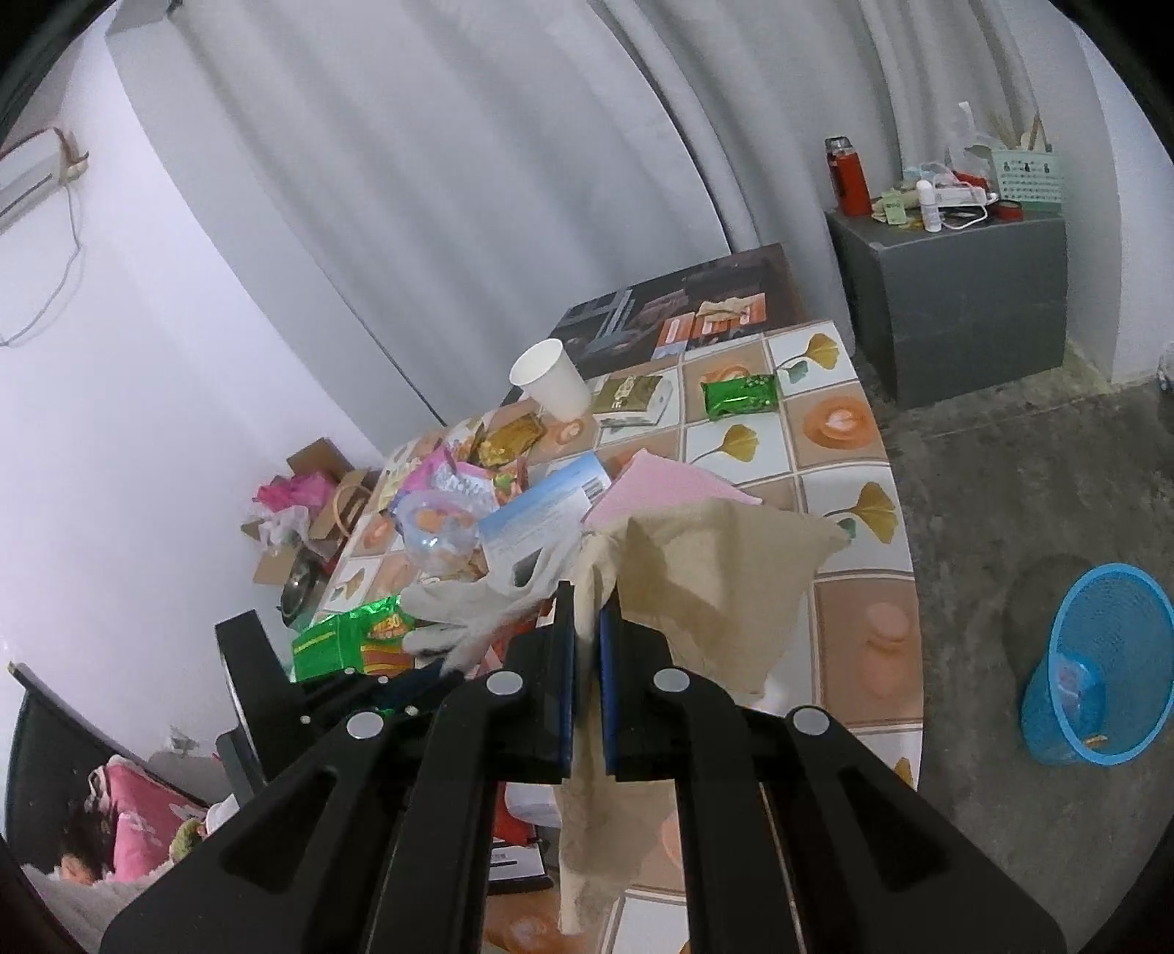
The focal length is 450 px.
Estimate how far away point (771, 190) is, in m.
0.782
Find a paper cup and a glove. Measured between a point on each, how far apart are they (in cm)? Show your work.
Paper cup: at (544, 369), depth ≈ 49.3 cm
Glove: at (467, 614), depth ≈ 31.9 cm
Difference across the image ≈ 22.9 cm
Depth difference = 49.3 − 31.9 = 17.4 cm
Straight-line distance = √(difference across the image² + depth difference²) = √(22.9² + 17.4²) = 28.8 cm
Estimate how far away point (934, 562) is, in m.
0.606
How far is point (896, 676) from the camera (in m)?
0.198
